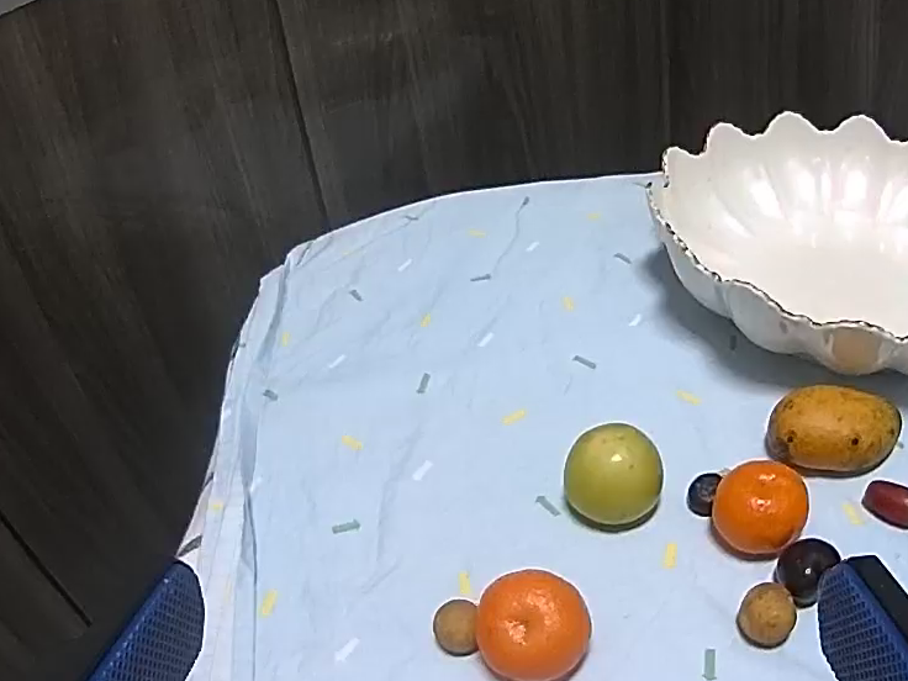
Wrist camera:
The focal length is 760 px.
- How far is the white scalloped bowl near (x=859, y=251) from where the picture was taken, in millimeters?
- Approximately 518 millimeters.
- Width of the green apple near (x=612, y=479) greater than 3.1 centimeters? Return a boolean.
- True
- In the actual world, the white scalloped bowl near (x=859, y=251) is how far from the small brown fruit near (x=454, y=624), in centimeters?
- It comes to 39.9 centimeters.
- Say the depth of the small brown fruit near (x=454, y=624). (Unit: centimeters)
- It's roughly 30.8 centimeters from the lens.
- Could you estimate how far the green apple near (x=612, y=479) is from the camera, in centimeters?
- Roughly 34.4 centimeters from the viewpoint.
